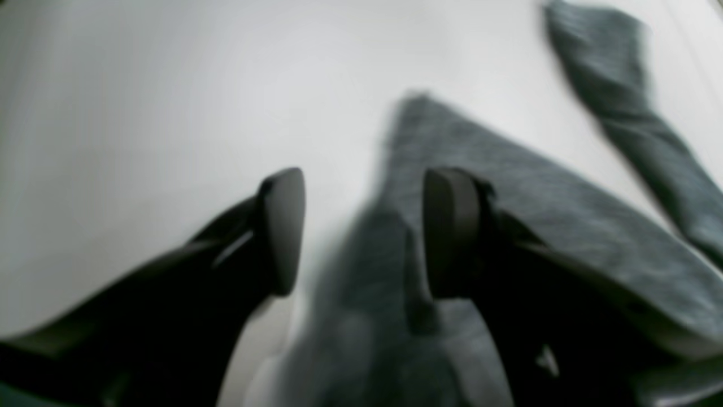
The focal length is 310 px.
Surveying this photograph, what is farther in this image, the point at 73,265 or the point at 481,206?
the point at 73,265

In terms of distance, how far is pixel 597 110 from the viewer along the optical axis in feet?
0.605

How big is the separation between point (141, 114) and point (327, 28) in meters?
0.095

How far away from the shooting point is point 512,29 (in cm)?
18.8

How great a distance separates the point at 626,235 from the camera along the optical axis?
155 millimetres

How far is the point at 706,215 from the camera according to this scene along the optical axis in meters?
0.180

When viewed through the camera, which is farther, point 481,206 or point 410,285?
point 410,285

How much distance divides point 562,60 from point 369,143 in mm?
145

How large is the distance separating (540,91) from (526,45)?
3.3 cm

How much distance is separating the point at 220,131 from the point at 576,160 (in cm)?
18.5

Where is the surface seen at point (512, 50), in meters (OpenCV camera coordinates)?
(0.087, -0.094, 0.183)

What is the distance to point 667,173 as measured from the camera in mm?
178

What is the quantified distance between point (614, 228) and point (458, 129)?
0.306ft

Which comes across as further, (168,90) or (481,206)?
(168,90)

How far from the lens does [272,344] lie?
11.2 cm

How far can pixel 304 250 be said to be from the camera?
12.3cm

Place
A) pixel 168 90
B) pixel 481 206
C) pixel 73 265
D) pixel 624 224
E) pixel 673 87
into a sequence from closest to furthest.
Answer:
pixel 481 206 → pixel 73 265 → pixel 168 90 → pixel 624 224 → pixel 673 87

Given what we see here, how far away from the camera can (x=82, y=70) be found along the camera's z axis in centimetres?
12.2

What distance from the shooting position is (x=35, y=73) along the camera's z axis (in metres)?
0.117

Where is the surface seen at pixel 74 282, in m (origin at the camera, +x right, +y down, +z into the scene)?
(-0.099, 0.026, 0.102)

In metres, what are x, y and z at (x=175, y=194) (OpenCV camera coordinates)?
(-0.074, -0.005, 0.118)

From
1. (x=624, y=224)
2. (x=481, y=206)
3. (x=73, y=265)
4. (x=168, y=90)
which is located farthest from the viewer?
(x=624, y=224)

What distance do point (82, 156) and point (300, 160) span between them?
0.080 meters
